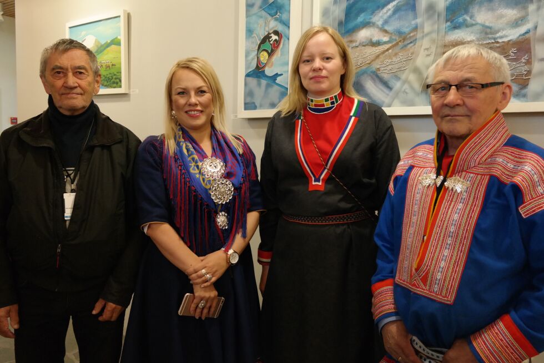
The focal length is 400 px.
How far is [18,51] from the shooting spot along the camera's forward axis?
388 centimetres

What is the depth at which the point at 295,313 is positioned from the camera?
5.24 ft

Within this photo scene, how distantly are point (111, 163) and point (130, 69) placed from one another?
1.60m

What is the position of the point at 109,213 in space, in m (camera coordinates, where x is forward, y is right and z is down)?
(1.60, -0.65, 0.13)

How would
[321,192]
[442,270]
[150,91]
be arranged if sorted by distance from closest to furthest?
[442,270]
[321,192]
[150,91]

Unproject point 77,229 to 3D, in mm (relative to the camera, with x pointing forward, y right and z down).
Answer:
(1562, -752, 186)

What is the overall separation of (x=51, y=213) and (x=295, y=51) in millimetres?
1158

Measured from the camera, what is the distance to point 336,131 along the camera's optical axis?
159 cm

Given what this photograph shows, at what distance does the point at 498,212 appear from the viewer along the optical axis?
1062mm

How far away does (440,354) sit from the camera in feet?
3.72

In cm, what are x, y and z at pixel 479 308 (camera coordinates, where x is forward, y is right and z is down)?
(106, 55, 33)

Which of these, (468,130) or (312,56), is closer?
(468,130)

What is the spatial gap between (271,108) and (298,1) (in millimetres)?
583

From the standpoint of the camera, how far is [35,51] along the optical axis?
3703mm

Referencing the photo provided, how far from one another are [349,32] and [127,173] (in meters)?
1.26

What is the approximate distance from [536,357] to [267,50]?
1.96 meters

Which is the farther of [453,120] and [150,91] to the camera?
[150,91]

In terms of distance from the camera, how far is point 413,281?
1.18 metres

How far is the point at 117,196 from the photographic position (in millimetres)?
1632

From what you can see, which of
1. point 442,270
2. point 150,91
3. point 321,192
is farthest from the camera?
point 150,91

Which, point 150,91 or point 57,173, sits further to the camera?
point 150,91

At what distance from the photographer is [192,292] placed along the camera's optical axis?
1.61 m

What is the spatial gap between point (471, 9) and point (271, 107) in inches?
42.9
